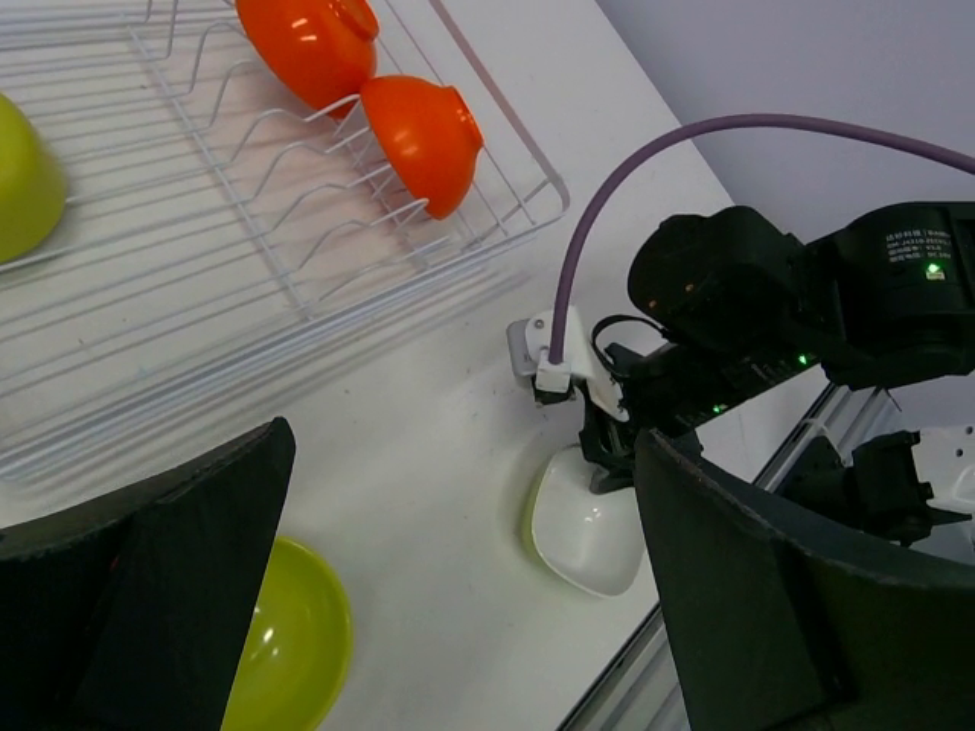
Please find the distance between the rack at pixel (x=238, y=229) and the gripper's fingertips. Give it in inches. 13.9
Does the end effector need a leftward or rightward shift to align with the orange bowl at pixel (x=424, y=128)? left
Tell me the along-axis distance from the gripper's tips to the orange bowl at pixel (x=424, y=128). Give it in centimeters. 30.3
